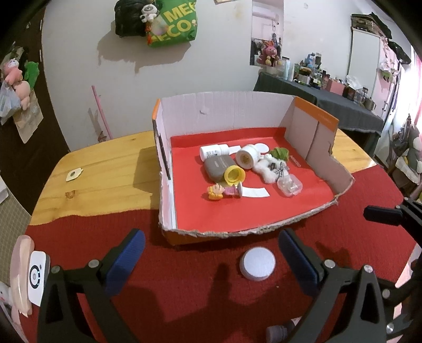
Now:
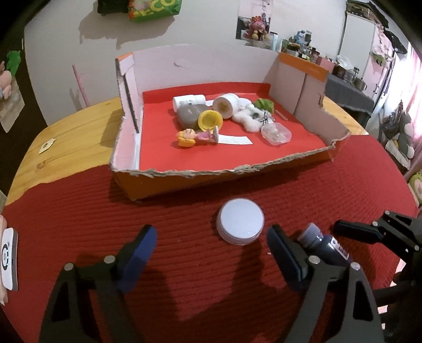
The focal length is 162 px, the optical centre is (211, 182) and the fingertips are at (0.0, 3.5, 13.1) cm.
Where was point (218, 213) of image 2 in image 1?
[241, 258]
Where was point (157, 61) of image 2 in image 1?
[184, 108]
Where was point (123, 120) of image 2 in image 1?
[161, 176]
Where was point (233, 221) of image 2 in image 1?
[253, 265]
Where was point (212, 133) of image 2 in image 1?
[236, 188]
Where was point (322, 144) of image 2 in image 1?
[329, 192]
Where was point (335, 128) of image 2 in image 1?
[341, 176]
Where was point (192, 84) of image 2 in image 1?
[216, 131]
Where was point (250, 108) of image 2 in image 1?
[268, 159]
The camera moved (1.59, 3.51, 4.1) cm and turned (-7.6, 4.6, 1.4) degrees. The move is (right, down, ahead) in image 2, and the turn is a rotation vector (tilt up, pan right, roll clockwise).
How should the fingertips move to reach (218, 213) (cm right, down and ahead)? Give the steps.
Match in image 1: (241, 258)
Lens distortion: too large to triangulate
Depth ≈ 13.5 cm
Right of the camera = (x - centre x) · depth / focal length = (218 - 211) · 13.5 / 162 = 0.6 cm
Down from the camera = (y - centre y) · depth / focal length = (213 - 182) · 13.5 / 162 = 2.6 cm
From the fingertips = (right, down, depth) - fingertips = (0.6, 2.6, 13.5) - (0.0, 3.5, 13.1) = (0.6, -0.9, 0.4) cm
Between the fingers? maybe
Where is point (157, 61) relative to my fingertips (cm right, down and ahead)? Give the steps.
Match in image 1: (184, 108)
Lens distortion: too large to triangulate
Depth ≈ 20.0 cm
Right of the camera ≈ -8.9 cm
Down from the camera ≈ -20.1 cm
From the fingertips = (right, down, depth) - fingertips = (-8.9, -20.1, 20.0) - (0.0, 3.5, 13.1) = (-8.9, -23.6, 6.9) cm
Between the fingers? no
